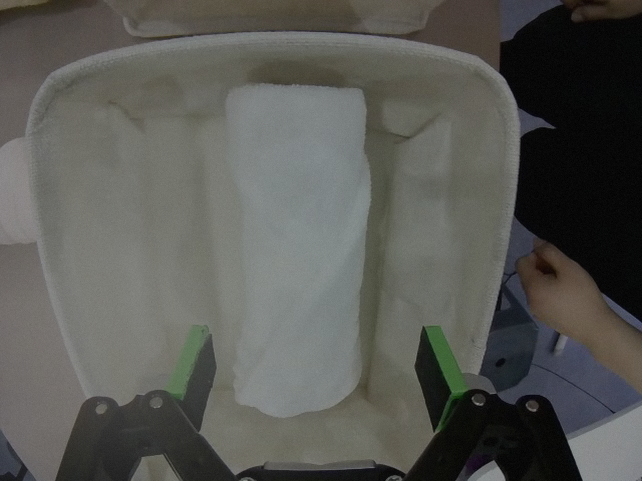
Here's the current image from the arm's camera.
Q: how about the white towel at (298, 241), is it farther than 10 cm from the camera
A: yes
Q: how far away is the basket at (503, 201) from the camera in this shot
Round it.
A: 16 cm
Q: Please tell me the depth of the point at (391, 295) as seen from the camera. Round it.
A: 28 cm
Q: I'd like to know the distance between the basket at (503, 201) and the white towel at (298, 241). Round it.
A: 11 cm
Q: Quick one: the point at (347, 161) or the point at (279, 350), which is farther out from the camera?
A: the point at (279, 350)
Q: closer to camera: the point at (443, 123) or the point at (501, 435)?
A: the point at (501, 435)
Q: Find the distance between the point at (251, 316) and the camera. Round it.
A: 22 cm
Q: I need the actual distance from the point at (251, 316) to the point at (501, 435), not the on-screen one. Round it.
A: 16 cm
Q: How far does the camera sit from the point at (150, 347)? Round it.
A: 24 cm
